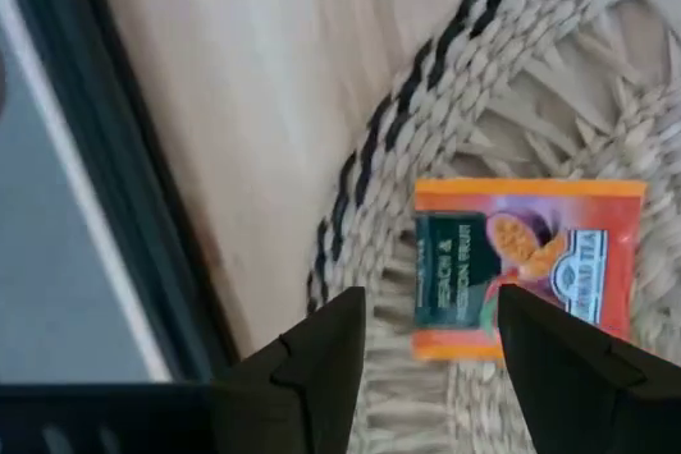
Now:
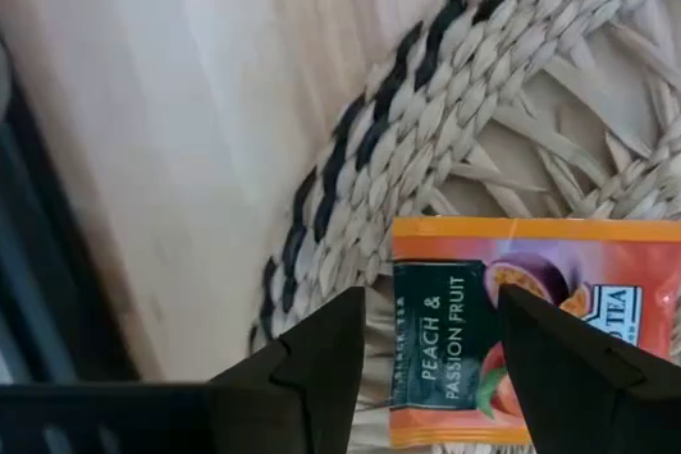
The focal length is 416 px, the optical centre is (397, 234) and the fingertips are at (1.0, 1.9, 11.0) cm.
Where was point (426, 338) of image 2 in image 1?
[441, 273]
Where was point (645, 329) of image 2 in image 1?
[611, 263]
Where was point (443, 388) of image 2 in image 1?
[454, 311]
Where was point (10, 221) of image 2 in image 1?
[143, 200]
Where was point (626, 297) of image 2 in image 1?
[595, 238]
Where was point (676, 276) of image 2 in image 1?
[635, 223]
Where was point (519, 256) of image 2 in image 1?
[512, 209]
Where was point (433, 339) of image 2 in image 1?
[446, 273]
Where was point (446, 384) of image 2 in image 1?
[456, 308]
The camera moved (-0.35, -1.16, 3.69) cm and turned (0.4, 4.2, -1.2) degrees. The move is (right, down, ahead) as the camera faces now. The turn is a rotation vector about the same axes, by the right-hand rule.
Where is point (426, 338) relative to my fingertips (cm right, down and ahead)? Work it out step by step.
Same point in image 1: (441, 273)
Lens distortion: small
Without the rotation = (441, 273) rotated by (-0.4, -4.2, 1.2) degrees = (410, 276)
Disparity in y = 276 - 338 = -62 px
Pixels from centre = 276 - 234 = 42 px
Depth = (focal length * move down - pixels from centre * move ahead) / disparity = (416 * (-1.16) - 42 * 3.69) / (-62) = (-482.56 - 154.98) / (-62) = -637.54 / (-62) = 10.3 cm
Right of the camera = (x - centre x) * depth / focal length = (426 - 397) * 10.3 / 416 = 0.7 cm
Down from the camera = (y - centre y) * depth / focal length = (338 - 234) * 10.3 / 416 = 2.6 cm
Offset = (right, down, depth) - fingertips = (0.7, 2.6, 10.3) - (1.0, 1.9, 11.0) = (-0.3, 0.7, -0.7) cm
Between the fingers? yes
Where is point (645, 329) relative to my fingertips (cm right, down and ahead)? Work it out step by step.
Same point in image 1: (611, 263)
Lens distortion: small
Without the rotation = (611, 263) rotated by (-0.4, -4.2, 1.2) degrees = (573, 269)
Disparity in x = 573 - 645 = -72 px
Pixels from centre = 573 - 397 = 176 px
Depth = (focal length * move right - pixels from centre * move ahead) / disparity = (416 * (-0.35) - 176 * 3.69) / (-72) = (-145.6 - 649.44) / (-72) = -795.04 / (-72) = 11.0 cm
Right of the camera = (x - centre x) * depth / focal length = (645 - 397) * 11.0 / 416 = 6.6 cm
Down from the camera = (y - centre y) * depth / focal length = (329 - 234) * 11.0 / 416 = 2.5 cm
Offset = (right, down, depth) - fingertips = (6.6, 2.5, 11.0) - (1.0, 1.9, 11.0) = (5.6, 0.6, 0.0) cm
Between the fingers? no
